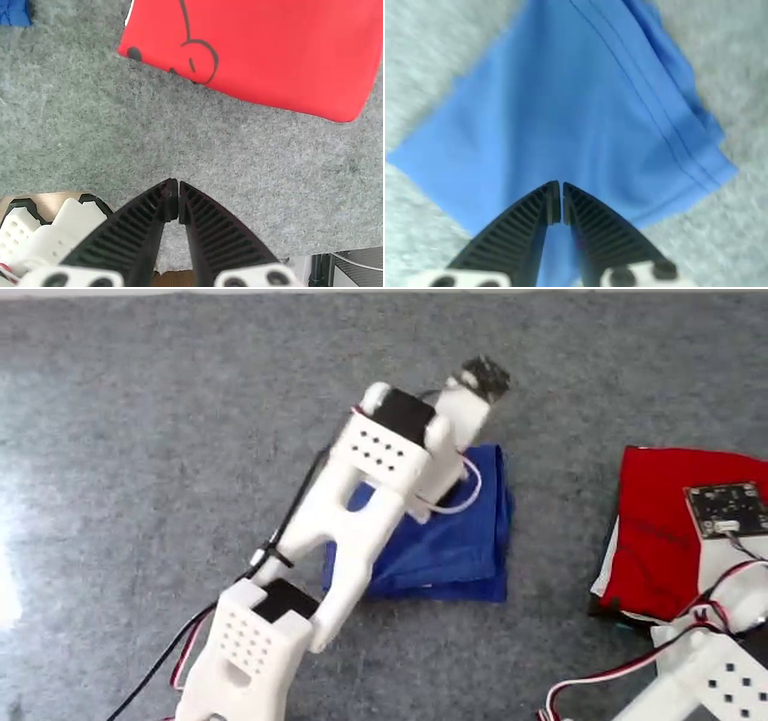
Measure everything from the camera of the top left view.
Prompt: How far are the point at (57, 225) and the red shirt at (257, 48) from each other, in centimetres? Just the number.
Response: 16.5

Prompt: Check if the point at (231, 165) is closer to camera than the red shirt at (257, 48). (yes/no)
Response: No.

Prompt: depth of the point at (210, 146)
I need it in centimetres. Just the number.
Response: 24.7

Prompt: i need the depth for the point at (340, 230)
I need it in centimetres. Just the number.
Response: 30.0

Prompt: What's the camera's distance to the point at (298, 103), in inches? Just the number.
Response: 6.2

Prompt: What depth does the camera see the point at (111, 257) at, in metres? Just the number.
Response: 0.082

